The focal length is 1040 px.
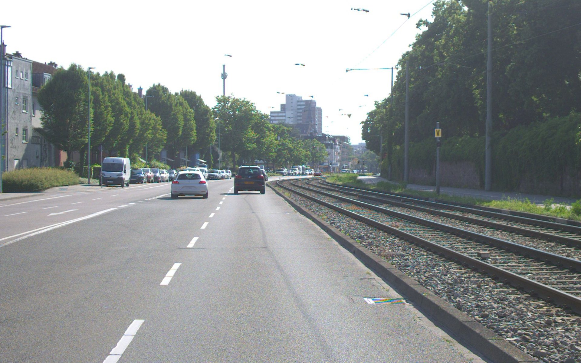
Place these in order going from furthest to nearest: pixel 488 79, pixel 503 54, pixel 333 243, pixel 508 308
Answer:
pixel 488 79 → pixel 503 54 → pixel 333 243 → pixel 508 308

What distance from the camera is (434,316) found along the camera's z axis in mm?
10924

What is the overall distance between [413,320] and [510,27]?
49804 millimetres

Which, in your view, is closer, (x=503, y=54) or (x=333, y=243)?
(x=333, y=243)

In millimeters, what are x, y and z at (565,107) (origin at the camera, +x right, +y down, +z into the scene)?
(15449, -3882, 57834)

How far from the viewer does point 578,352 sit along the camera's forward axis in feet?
27.3

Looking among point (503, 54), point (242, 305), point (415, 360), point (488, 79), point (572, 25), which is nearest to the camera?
point (415, 360)

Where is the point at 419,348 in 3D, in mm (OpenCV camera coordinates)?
(1129, 1460, 8937)

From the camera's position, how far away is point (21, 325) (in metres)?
9.96

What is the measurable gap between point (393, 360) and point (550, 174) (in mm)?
42372

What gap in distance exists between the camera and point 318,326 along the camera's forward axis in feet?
33.2

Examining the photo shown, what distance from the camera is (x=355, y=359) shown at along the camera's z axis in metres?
8.33

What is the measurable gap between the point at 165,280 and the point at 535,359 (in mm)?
7012

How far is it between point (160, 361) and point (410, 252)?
413 inches

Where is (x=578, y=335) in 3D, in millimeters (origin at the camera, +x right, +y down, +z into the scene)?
(2671, 1442, 9547)

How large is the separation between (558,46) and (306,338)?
4855 cm

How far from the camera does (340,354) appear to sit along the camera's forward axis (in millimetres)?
8610

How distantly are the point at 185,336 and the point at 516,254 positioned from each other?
11.0 meters

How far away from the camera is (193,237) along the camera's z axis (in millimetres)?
21720

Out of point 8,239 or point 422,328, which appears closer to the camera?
point 422,328

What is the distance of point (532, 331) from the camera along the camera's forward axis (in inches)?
367

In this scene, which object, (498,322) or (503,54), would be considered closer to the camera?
(498,322)

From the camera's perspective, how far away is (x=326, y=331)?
975cm
